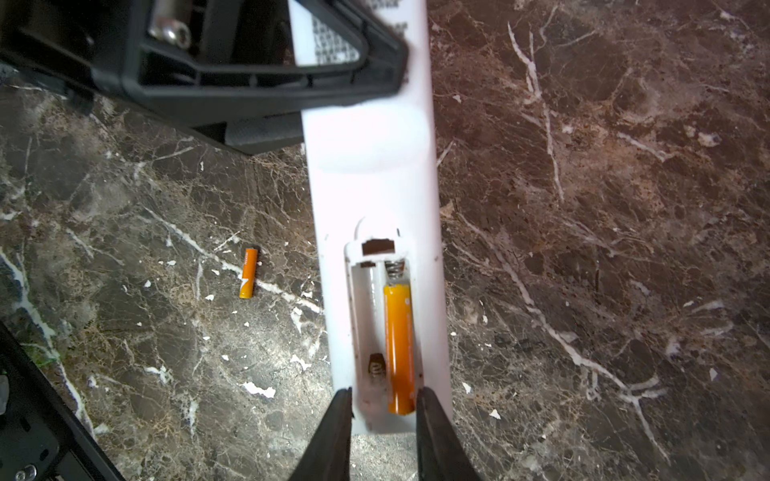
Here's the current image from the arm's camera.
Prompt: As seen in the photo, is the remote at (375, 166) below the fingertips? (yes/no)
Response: no

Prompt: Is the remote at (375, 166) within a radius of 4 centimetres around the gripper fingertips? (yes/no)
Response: no

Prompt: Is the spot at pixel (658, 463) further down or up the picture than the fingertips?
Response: down

